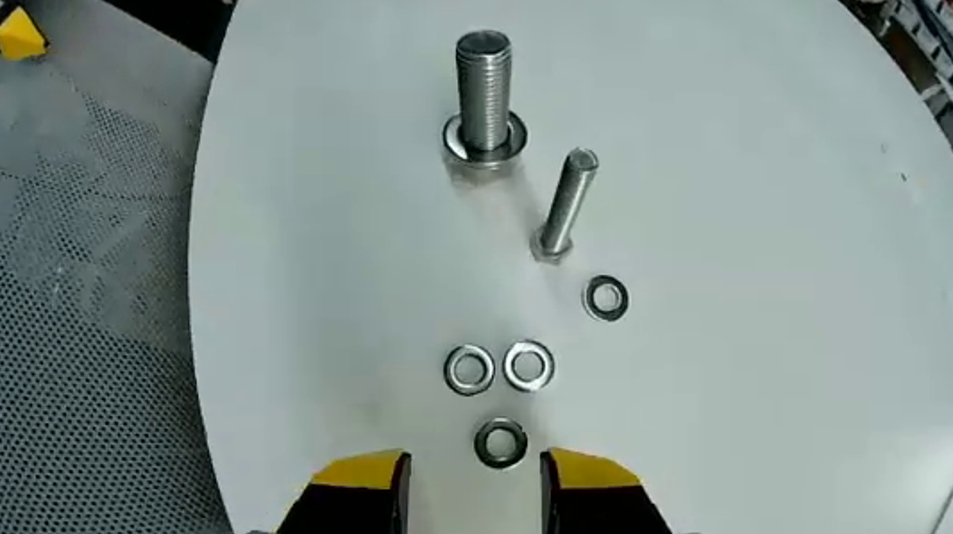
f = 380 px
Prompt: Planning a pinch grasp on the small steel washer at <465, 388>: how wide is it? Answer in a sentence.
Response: The estimated width of the small steel washer at <465, 388> is 1.9cm.

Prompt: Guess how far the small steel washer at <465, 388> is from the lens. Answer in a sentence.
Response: Measured from the camera, the small steel washer at <465, 388> is 14.1cm away.

